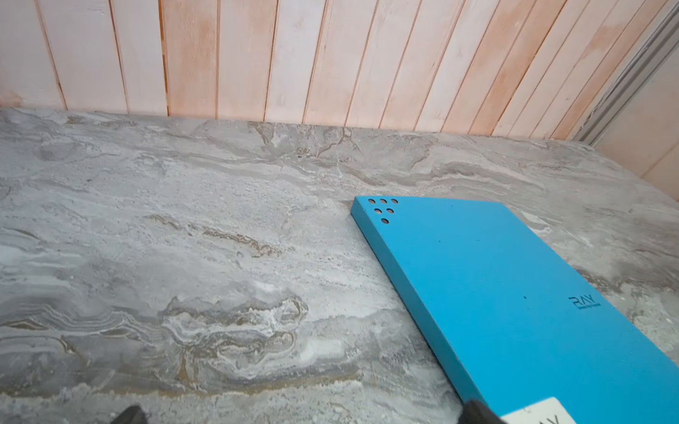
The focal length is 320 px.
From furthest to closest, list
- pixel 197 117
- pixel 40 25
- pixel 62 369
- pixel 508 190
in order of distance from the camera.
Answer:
pixel 508 190 > pixel 197 117 > pixel 40 25 > pixel 62 369

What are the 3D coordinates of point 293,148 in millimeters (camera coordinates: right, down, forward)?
(-63, -77, 420)

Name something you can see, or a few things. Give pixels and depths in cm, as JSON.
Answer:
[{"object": "back wall", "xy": [252, 36], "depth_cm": 42.4}, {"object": "folder", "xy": [546, 321], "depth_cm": 29.2}]

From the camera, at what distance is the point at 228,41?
0.41 metres

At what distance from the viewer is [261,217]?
1.000 ft

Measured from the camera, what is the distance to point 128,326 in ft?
0.62

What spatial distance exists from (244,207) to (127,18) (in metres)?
0.26

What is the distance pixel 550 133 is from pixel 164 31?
0.81m

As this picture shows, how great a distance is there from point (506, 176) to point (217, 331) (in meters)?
0.50

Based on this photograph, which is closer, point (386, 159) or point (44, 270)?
point (44, 270)

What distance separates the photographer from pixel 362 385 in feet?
0.69

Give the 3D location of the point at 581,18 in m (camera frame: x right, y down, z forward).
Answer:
(0.418, -0.315, 0.641)

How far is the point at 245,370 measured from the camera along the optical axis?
194 millimetres

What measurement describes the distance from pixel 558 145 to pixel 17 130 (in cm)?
89.1

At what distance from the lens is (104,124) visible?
34.2cm

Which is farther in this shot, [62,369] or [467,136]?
[467,136]

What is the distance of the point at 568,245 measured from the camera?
0.44 m

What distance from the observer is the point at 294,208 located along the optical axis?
0.33 meters
